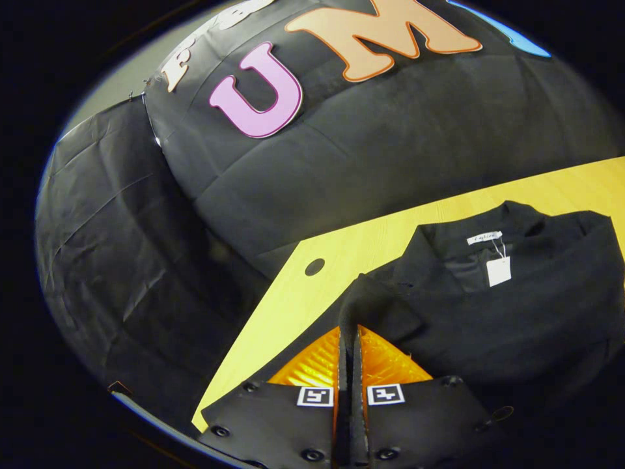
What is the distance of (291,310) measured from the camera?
1.155 feet

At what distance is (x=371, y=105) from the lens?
1.189 feet

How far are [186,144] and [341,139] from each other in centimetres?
53.4

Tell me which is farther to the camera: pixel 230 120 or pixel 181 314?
pixel 181 314

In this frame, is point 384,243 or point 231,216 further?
point 231,216

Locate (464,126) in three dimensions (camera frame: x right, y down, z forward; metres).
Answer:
(0.287, -0.259, 0.298)

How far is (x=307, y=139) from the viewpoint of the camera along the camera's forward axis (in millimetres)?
478

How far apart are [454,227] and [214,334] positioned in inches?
37.96

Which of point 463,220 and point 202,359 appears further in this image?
point 202,359

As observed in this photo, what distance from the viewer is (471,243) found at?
0.737 feet

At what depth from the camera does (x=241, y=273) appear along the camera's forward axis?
90.1 centimetres

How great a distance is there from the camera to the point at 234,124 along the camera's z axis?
51.4 cm

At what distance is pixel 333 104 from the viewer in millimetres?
393

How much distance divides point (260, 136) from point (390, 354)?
0.594m

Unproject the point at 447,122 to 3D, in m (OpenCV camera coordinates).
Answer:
(0.254, -0.266, 0.313)

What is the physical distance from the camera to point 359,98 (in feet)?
1.185

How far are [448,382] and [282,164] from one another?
590mm

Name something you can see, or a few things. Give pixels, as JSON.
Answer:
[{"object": "black garment", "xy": [515, 312]}]
